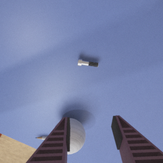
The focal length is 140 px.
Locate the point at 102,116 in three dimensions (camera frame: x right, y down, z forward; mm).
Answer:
(44, 73, 290)

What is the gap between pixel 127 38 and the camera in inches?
7.93

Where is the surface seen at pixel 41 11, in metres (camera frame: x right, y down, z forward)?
(-0.054, -0.094, 0.188)

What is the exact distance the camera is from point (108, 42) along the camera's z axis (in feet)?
0.674

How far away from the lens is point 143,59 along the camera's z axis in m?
0.217

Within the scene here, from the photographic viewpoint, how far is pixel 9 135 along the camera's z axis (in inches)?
13.47

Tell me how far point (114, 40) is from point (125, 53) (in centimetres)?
2.7

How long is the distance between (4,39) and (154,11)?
0.217 metres

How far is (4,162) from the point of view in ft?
7.596

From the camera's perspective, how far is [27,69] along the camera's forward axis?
0.237m

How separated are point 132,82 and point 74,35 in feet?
0.417

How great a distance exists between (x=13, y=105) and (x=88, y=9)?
23.2 centimetres

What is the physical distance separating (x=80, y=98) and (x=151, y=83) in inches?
5.07

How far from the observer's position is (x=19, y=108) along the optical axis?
29.0 cm

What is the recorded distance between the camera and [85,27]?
7.69 inches

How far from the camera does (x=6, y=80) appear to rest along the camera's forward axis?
25.3cm

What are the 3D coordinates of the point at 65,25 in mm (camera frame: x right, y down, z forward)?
(-22, -79, 196)
